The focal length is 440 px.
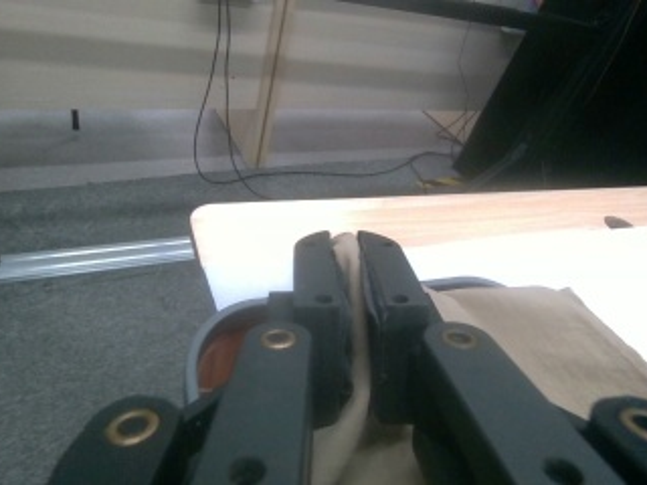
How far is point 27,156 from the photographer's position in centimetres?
132.1

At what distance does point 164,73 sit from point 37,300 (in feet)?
2.254

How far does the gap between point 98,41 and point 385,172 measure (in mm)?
1126

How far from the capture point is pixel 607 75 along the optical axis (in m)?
1.410

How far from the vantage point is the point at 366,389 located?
0.289 ft

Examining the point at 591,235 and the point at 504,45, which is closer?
the point at 591,235

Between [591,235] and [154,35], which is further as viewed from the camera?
[154,35]

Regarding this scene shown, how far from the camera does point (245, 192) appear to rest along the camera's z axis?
1.479 metres

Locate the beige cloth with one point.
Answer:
(530, 324)

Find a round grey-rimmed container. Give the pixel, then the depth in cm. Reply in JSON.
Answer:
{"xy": [213, 350], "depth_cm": 18.5}

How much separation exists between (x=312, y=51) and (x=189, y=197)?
613 millimetres

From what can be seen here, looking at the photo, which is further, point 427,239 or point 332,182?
point 332,182

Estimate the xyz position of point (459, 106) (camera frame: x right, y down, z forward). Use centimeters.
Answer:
(56.0, -56.3, 183.5)

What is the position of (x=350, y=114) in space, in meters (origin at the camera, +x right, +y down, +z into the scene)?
(0.128, -0.613, 2.106)

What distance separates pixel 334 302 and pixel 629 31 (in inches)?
64.75

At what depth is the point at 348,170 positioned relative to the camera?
175.1cm

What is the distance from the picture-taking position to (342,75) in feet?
4.981

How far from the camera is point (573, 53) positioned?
1.365 metres

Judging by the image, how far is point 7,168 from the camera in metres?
1.260
